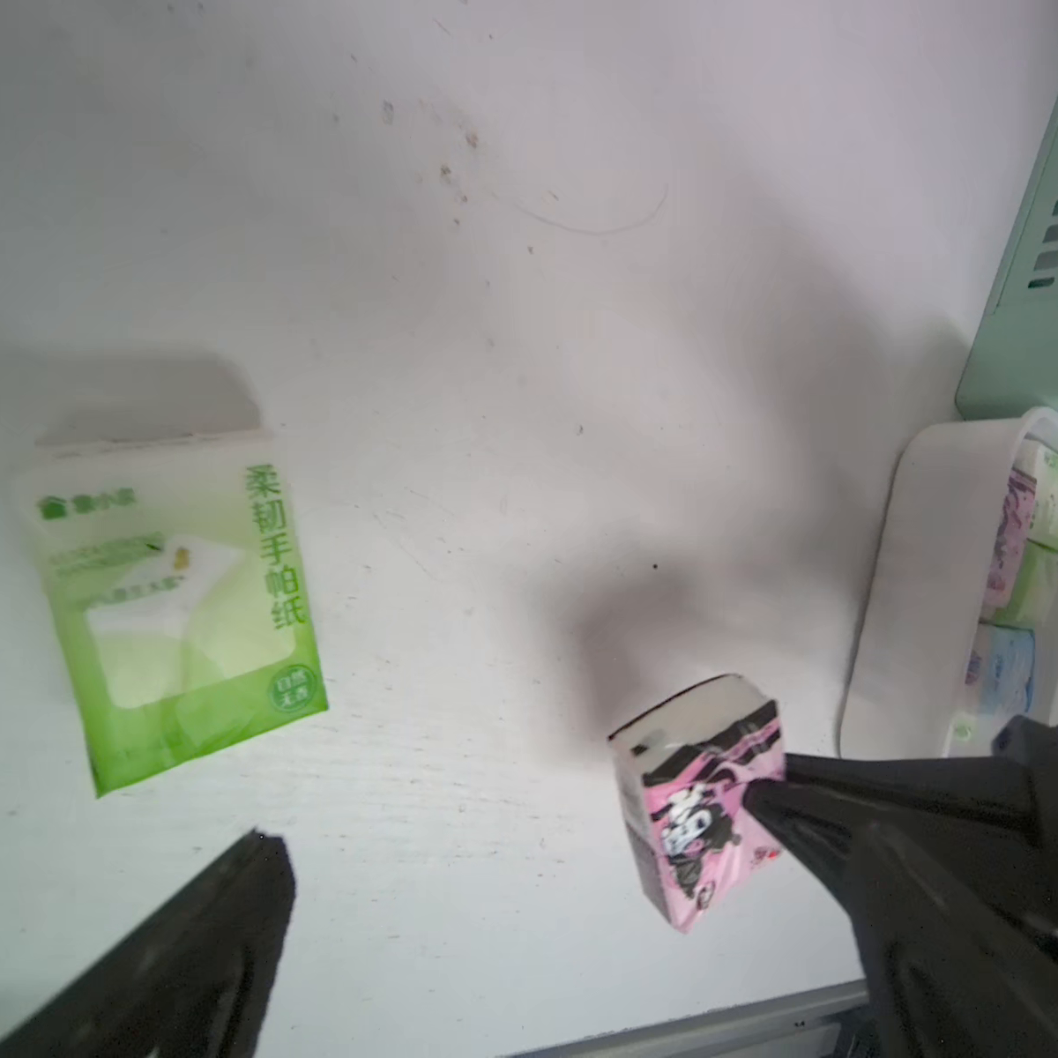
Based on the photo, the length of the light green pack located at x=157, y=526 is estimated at 7.2 cm.
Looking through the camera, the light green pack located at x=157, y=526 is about 13.5 cm away.
